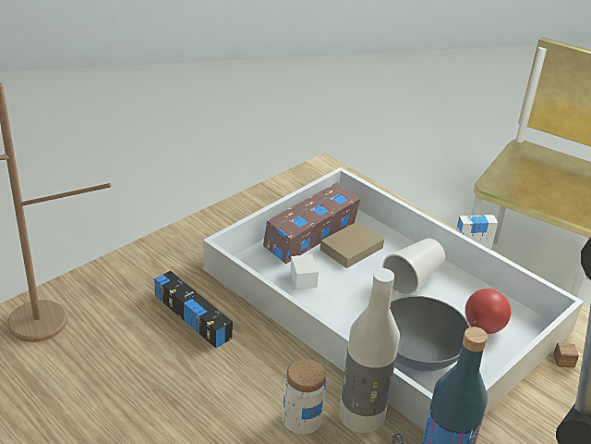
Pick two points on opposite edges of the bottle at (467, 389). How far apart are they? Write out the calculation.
Actual size ~ 6.9 cm
Opposite edges: (437, 382), (487, 394)
Size in the image = sqrt((487 - 437)**2 + (394 - 382)**2) = 51 px
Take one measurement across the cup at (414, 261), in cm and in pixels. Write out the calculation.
Actual size ~ 7.5 cm
Opposite edges: (407, 247), (424, 281)
Size in the image = sqrt((424 - 407)**2 + (281 - 247)**2) = 38 px
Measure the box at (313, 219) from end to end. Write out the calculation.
Actual size ~ 22.4 cm
Opposite edges: (266, 248), (354, 195)
Size in the image = sqrt((354 - 266)**2 + (248 - 195)**2) = 103 px
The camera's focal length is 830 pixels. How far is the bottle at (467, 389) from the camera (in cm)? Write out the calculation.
Distance = focal length * actual size / size in the image = 830 * 6.9 / 51 = 112.3 cm
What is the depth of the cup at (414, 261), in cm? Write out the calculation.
Distance = focal length * actual size / size in the image = 830 * 7.5 / 38 = 163.8 cm
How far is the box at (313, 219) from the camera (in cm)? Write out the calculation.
Distance = focal length * actual size / size in the image = 830 * 22.4 / 103 = 180.5 cm
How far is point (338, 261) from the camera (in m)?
1.696
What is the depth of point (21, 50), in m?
4.156
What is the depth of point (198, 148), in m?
3.715
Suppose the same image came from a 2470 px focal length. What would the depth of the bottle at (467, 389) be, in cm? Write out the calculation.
Distance = focal length * actual size / size in the image = 2470 * 6.9 / 51 = 334.2 cm
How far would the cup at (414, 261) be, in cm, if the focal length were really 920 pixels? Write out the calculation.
Distance = focal length * actual size / size in the image = 920 * 7.5 / 38 = 181.6 cm
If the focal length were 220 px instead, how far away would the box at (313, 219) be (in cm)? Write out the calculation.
Distance = focal length * actual size / size in the image = 220 * 22.4 / 103 = 47.8 cm
